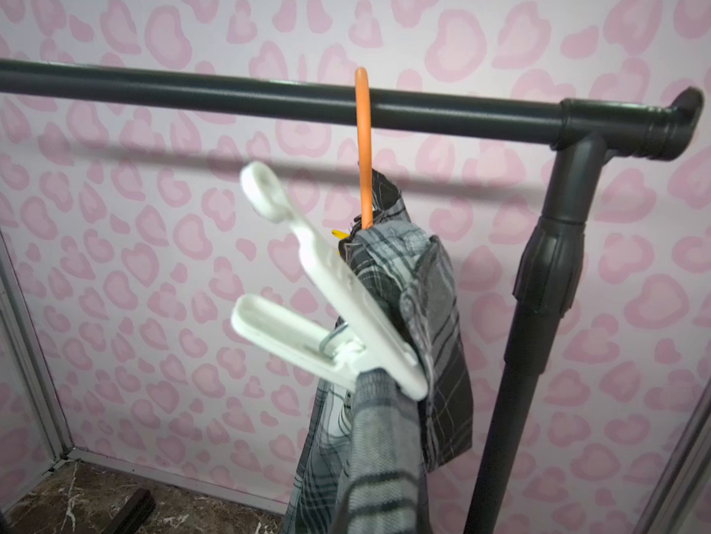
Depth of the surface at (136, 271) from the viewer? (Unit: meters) Roughly 0.620 meters from the viewpoint.
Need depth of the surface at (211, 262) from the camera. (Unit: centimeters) The surface at (211, 262) sits about 57.8 centimeters away.
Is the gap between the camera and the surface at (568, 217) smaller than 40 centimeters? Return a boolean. true
